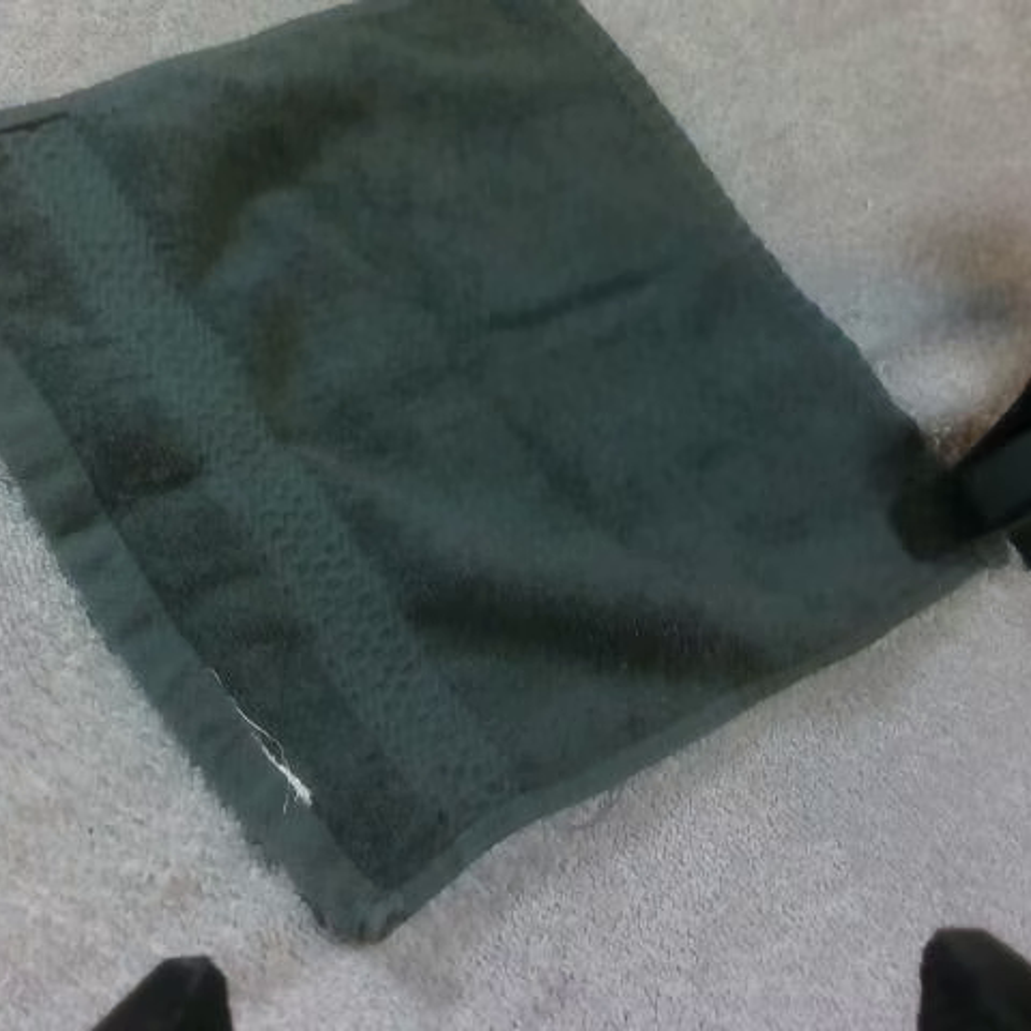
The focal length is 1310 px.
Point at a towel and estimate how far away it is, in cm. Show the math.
Location: (426, 430)
Endpoints: (221, 46), (648, 764)
Apparent span = sqrt((648 - 221)**2 + (764 - 46)**2) = 835 px
True span ~ 27.7 cm
Distance = focal length * true span / apparent span = 1310 * 27.7 / 835 = 43.5 cm
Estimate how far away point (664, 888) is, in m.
0.36
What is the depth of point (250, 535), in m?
0.37
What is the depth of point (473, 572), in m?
0.39
